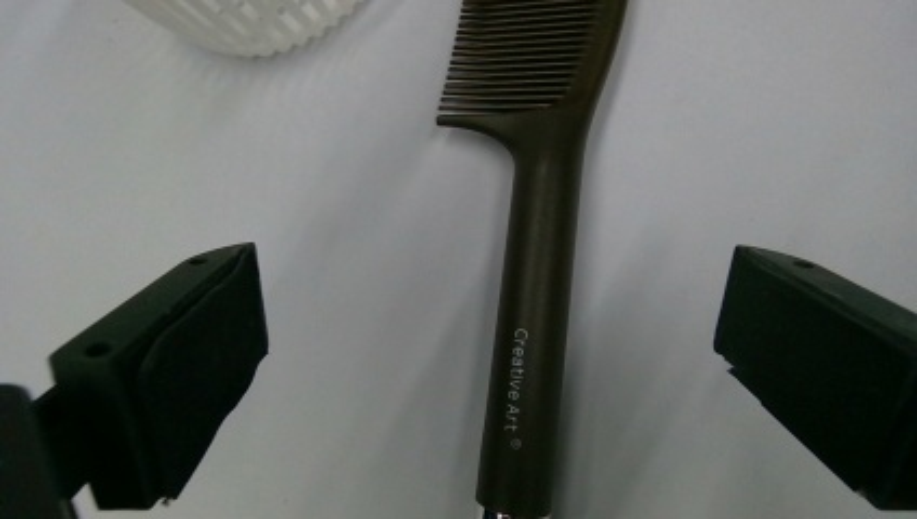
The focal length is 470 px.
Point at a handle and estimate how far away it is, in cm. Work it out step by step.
Position in the image: (530, 347)
Edges: (499, 327), (565, 333)
Size in the image = √((565 − 499)² + (333 − 327)²) = 66 px
True size ≈ 1.7 cm
Distance from the camera = focal length × true size / size in the image = 470 × 1.7 / 66 = 12.1 cm
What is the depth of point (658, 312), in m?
0.129
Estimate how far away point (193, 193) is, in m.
0.167
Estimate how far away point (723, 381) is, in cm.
12.4
